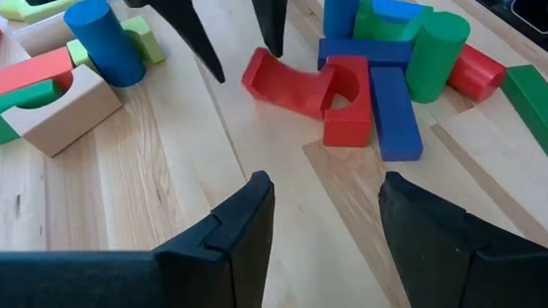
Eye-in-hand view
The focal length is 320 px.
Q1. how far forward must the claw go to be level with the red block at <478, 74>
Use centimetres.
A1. 13.0 cm

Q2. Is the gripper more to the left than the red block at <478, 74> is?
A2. yes

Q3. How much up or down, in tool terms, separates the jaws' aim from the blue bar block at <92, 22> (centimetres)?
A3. up 5.3 cm

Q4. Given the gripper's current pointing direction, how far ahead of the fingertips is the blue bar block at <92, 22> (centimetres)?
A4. 12.6 cm

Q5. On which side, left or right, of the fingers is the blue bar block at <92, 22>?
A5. left

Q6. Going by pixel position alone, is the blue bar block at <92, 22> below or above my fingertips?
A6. above

